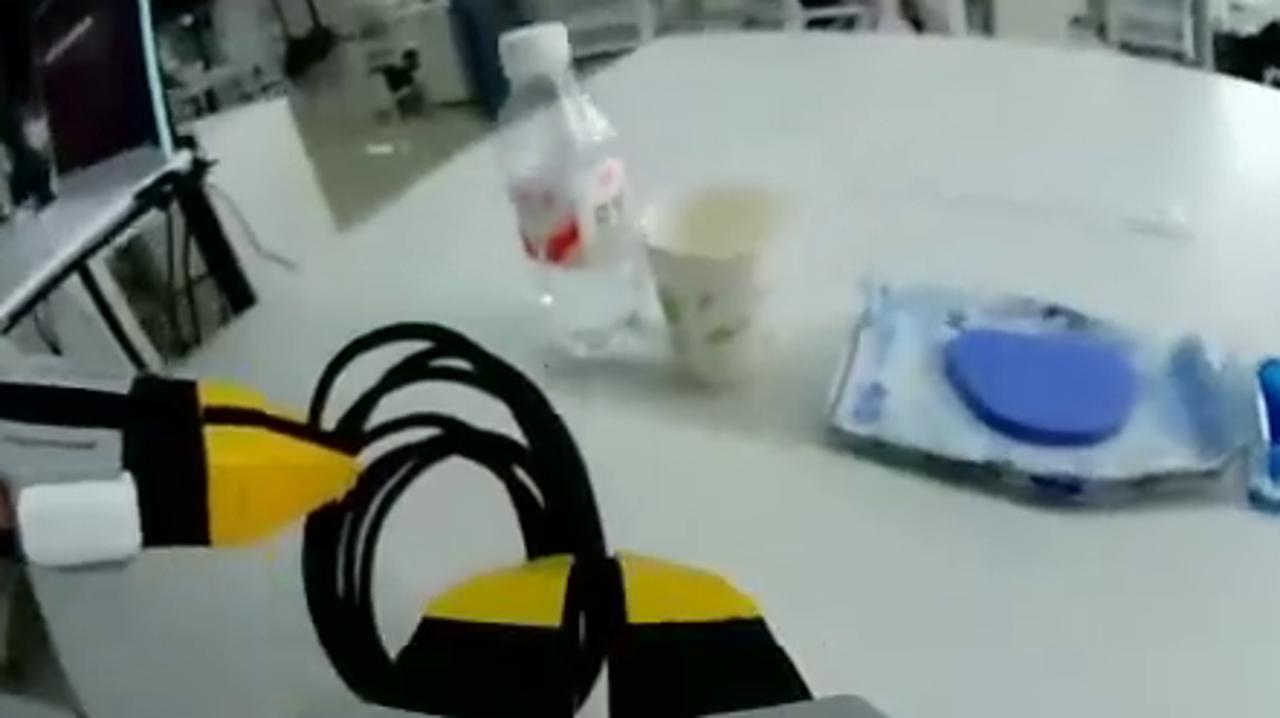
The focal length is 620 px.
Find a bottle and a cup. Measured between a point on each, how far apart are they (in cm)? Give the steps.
Bottle: pixel (566, 180), depth ≈ 28.3 cm
Cup: pixel (708, 233), depth ≈ 27.5 cm
Gap across the image ≈ 6.9 cm
Depth gap = 28.3 − 27.5 = 0.8 cm
Distance = √(gap across the image² + depth gap²) = √(6.9² + 0.8²) = 6.9 cm
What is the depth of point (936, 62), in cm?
68.4
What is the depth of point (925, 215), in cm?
39.3
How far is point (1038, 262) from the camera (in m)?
0.318
